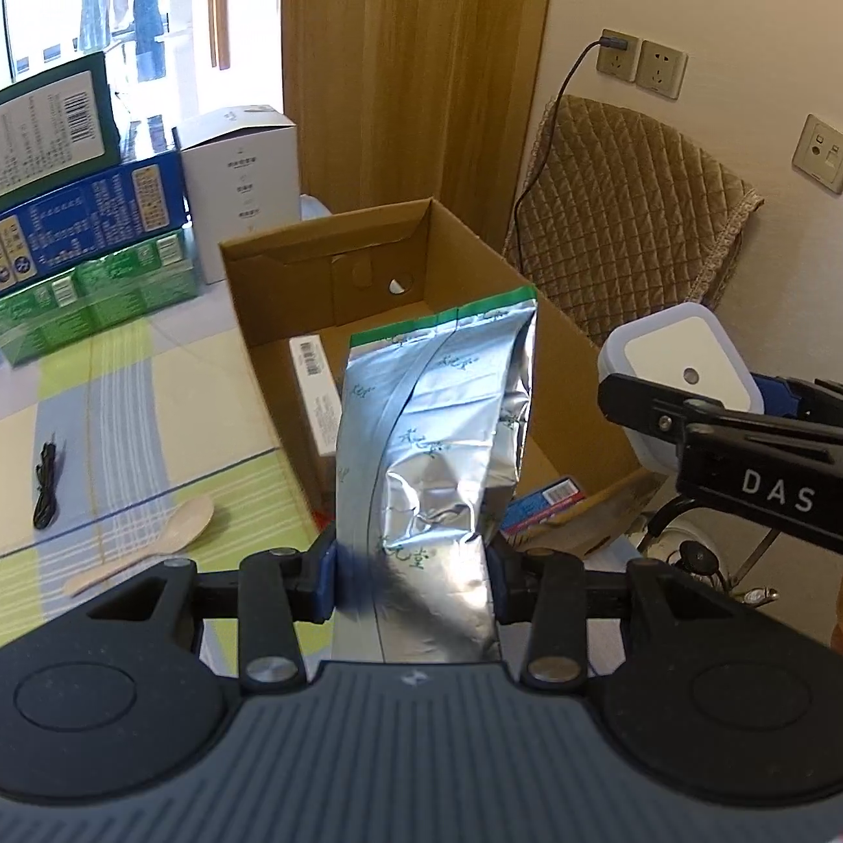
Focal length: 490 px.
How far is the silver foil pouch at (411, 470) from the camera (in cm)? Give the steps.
Actual size ≈ 4.9 cm
Edge pixels: (336, 466), (518, 477)
Apparent size = √((518 - 336)² + (477 - 466)²) = 182 px
Distance from the camera = focal length · actual size / apparent size = 490 · 4.9 / 182 = 13.2 cm
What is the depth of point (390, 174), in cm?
75.5
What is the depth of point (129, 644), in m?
0.058
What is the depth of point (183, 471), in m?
0.371
